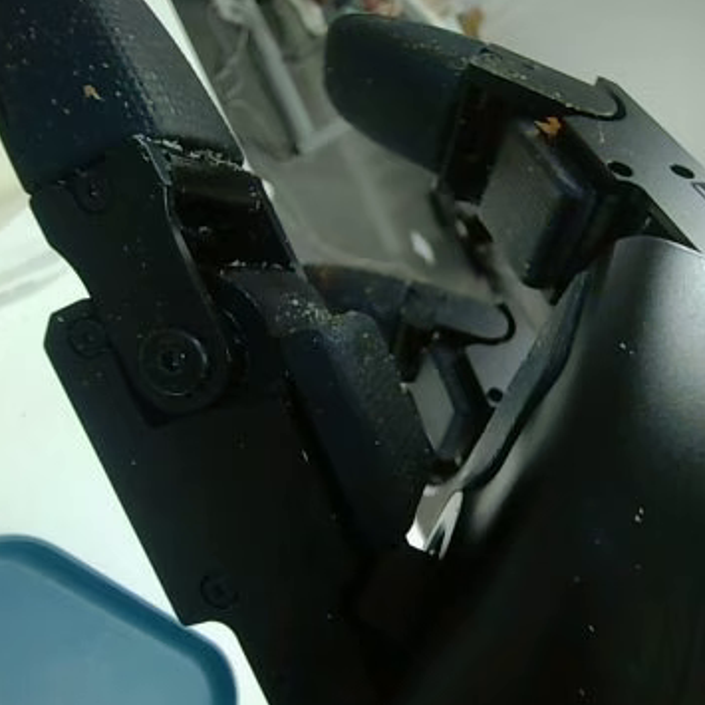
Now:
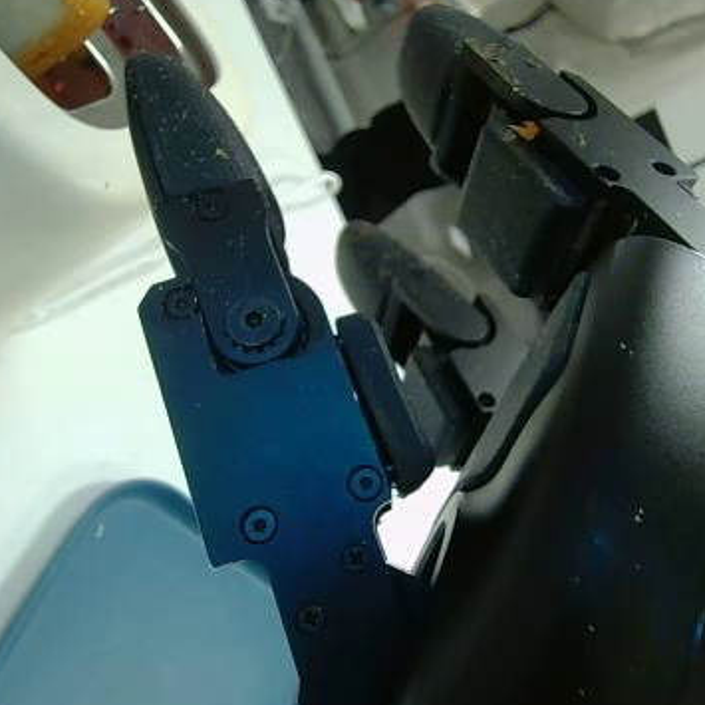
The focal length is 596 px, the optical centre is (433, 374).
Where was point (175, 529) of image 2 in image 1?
[51, 589]
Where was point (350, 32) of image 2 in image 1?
[308, 35]
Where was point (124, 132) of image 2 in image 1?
out of view
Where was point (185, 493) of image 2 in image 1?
[65, 546]
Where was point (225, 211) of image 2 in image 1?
on the gripper
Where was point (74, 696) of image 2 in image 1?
out of view
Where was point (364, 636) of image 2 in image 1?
on the gripper
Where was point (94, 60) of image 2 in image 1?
out of view
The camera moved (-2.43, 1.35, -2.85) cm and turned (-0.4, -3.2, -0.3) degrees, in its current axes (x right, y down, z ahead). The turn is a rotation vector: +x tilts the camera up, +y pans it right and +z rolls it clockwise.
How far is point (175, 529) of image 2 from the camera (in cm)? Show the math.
In image 1: (51, 589)
Lens distortion: small
Without the rotation = (51, 589) rotated by (0.4, 3.2, 0.3) degrees = (96, 575)
Parallax in x = 96 - 175 = -79 px
Pixels from centre = 96 - 433 = -337 px
Depth = (focal length × move right - pixels from centre × move ahead) / parallax = (596 × (-2.43) - (-337) × (-2.85)) / (-79) = (-1448.28 - 960.45) / (-79) = -2408.73 / (-79) = 30.5 cm
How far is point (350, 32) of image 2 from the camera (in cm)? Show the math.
In image 1: (308, 35)
Lens distortion: small
Without the rotation = (308, 35) rotated by (0.4, 3.2, 0.3) degrees = (344, 32)
Parallax in x = 344 - 350 = -6 px, too small to triangulate
Depth ≈ 247.9 cm
